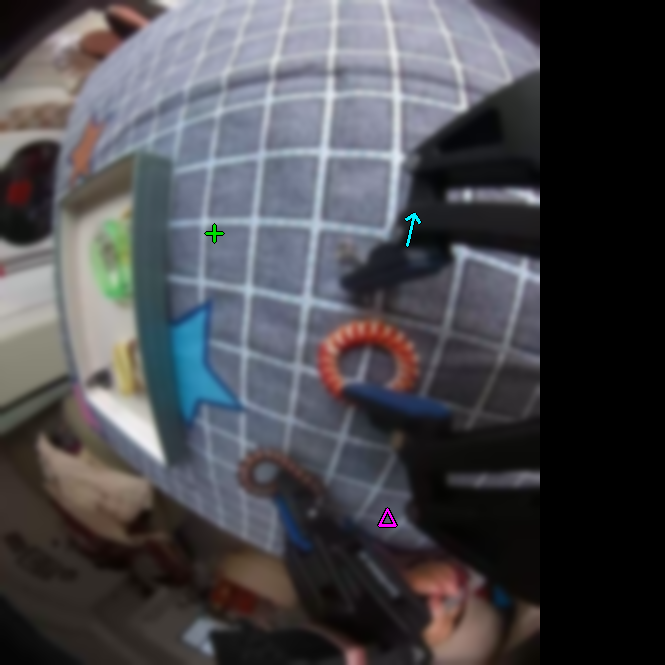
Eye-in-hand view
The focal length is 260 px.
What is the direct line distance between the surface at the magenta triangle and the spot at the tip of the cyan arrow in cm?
22.9 centimetres.

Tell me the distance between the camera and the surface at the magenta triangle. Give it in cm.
17.2 centimetres.

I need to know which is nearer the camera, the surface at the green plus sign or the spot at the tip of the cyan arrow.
The spot at the tip of the cyan arrow.

